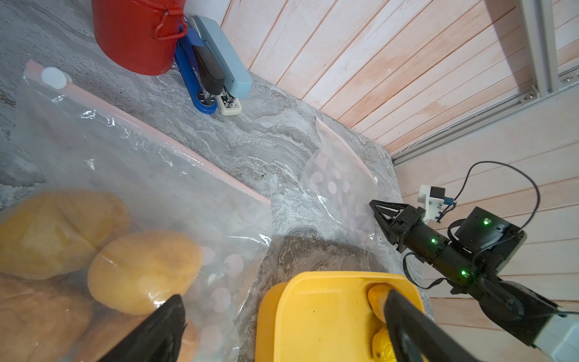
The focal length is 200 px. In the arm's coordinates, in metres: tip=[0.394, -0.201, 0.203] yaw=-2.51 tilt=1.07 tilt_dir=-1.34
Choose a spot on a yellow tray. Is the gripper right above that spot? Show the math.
Yellow tray: pixel (318, 322)
Where the gripper would land: (187, 297)
Offset right in the image ≈ 0.198 m
Offset up in the image ≈ -0.032 m
Image right, in the arm's axes = (cos(yaw), sin(yaw)) = (cos(-2.51), sin(-2.51)) = (-0.807, -0.590)
Image up, in the arm's axes = (-sin(yaw), cos(yaw)) = (0.590, -0.807)
Move = offset right * image right + offset up * image up = 0.198 * (-0.807, -0.590) + (-0.032) * (0.590, -0.807) = (-0.179, -0.091) m
Target = tip + move = (0.394, -0.201) + (-0.179, -0.091) = (0.215, -0.292) m
Length of the move = sqrt((-0.179)^2 + (-0.091)^2) = 0.201 m
Lined up (within 0.02 m)? 0.201 >= 0.02, so no
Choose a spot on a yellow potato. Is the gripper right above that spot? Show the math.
Yellow potato: pixel (145, 268)
Where the gripper would land: (187, 297)
Offset right in the image ≈ -0.052 m
Offset up in the image ≈ 0.018 m
Image right, in the arm's axes = (cos(yaw), sin(yaw)) = (cos(-2.51), sin(-2.51)) = (-0.807, -0.590)
Image up, in the arm's axes = (-sin(yaw), cos(yaw)) = (0.590, -0.807)
Move = offset right * image right + offset up * image up = -0.052 * (-0.807, -0.590) + 0.018 * (0.590, -0.807) = (0.053, 0.016) m
Target = tip + move = (0.394, -0.201) + (0.053, 0.016) = (0.447, -0.185) m
Length of the move = sqrt(0.053^2 + 0.016^2) = 0.055 m
Lined up (within 0.02 m)? 0.055 >= 0.02, so no
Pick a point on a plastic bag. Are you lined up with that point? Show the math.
Plastic bag: pixel (338, 181)
Where the gripper would land: (187, 297)
Offset right in the image ≈ 0.285 m
Offset up in the image ≈ 0.223 m
Image right, in the arm's axes = (cos(yaw), sin(yaw)) = (cos(-2.51), sin(-2.51)) = (-0.807, -0.590)
Image up, in the arm's axes = (-sin(yaw), cos(yaw)) = (0.590, -0.807)
Move = offset right * image right + offset up * image up = 0.285 * (-0.807, -0.590) + 0.223 * (0.590, -0.807) = (-0.098, -0.348) m
Target = tip + move = (0.394, -0.201) + (-0.098, -0.348) = (0.296, -0.549) m
Length of the move = sqrt((-0.098)^2 + (-0.348)^2) = 0.362 m
Lined up (within 0.02 m)? 0.362 >= 0.02, so no
